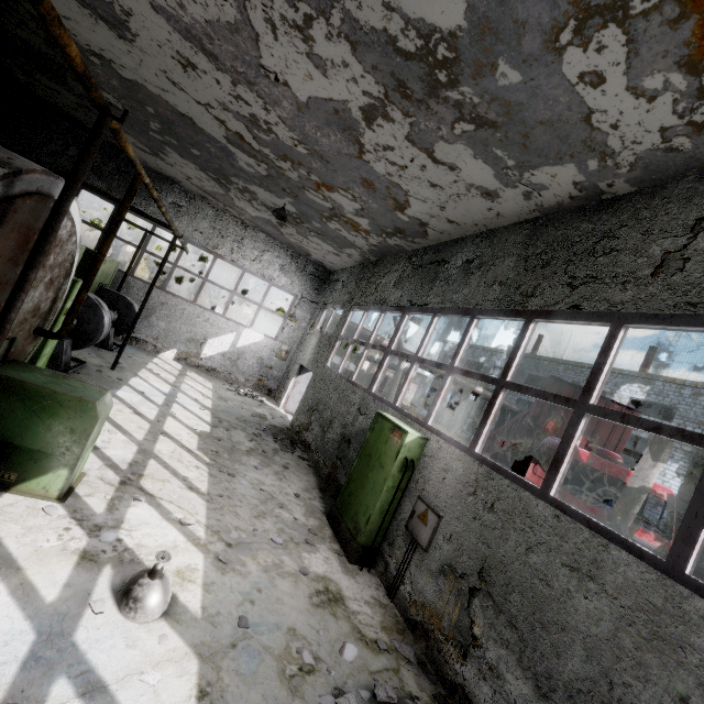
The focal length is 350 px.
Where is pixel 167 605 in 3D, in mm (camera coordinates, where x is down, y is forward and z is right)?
(2653, 3684, -1928)

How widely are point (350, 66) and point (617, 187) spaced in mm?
4088

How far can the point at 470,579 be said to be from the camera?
15.0 ft

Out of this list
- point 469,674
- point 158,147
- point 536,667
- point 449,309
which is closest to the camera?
point 536,667

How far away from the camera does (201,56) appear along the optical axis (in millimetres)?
6117

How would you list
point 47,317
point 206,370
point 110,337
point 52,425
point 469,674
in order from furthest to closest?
point 206,370
point 110,337
point 47,317
point 52,425
point 469,674

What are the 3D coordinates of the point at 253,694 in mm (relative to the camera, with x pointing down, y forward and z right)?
(3156, 3242, -907)

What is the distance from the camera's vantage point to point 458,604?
4582 millimetres

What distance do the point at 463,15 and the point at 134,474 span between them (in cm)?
754

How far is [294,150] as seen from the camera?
7.79 m

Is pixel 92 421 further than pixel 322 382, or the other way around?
pixel 322 382

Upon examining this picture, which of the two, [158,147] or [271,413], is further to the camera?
[271,413]

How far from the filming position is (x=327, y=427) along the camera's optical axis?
10.4m

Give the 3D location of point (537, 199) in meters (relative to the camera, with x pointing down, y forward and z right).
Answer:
(-2.53, 5.86, 3.08)

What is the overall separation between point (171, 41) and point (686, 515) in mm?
9608

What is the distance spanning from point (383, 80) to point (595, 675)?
7.13m

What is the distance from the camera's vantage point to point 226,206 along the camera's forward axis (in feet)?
47.9

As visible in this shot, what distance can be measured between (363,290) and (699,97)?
31.2 feet

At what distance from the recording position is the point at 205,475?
680 cm

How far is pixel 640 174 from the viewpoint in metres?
4.53

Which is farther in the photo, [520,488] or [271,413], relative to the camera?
[271,413]

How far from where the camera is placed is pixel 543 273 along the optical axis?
5617mm

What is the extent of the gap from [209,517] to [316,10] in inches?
282
